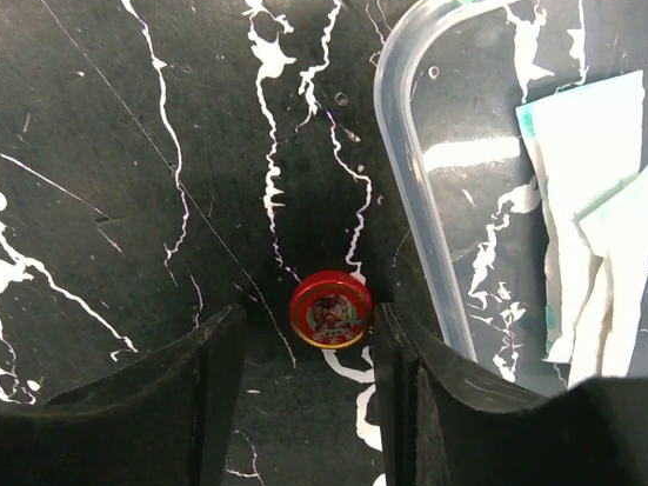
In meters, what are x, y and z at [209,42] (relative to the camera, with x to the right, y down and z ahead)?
(-0.029, -0.050, 0.118)

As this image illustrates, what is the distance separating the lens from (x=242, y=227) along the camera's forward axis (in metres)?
0.139

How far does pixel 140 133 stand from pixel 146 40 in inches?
0.94

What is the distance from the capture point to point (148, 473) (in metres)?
0.067

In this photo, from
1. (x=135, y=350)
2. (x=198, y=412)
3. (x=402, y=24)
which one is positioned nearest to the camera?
(x=198, y=412)

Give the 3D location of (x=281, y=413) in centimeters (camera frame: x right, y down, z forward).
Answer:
(-1.6, 6.3, 17.0)

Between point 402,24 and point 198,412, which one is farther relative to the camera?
point 402,24

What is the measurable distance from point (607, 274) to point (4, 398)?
0.210 m

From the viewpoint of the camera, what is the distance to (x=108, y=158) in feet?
0.430

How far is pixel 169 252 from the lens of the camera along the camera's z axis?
14.3 cm

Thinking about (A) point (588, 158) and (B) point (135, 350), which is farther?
(B) point (135, 350)

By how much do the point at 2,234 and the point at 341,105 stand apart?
0.109 m

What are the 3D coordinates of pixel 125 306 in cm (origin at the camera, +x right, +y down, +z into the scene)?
(-6.5, 2.1, 15.1)

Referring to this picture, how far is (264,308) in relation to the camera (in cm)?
15.1

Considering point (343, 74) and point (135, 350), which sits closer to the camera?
point (343, 74)

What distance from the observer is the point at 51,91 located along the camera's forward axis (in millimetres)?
124

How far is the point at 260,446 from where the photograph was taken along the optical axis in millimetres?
177

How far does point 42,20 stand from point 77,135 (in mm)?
28

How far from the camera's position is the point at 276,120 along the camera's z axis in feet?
0.413

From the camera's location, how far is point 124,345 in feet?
0.518

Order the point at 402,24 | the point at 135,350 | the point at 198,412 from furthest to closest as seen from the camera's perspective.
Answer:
the point at 135,350
the point at 402,24
the point at 198,412

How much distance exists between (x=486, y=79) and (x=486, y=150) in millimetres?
19

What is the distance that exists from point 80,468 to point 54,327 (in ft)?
0.399
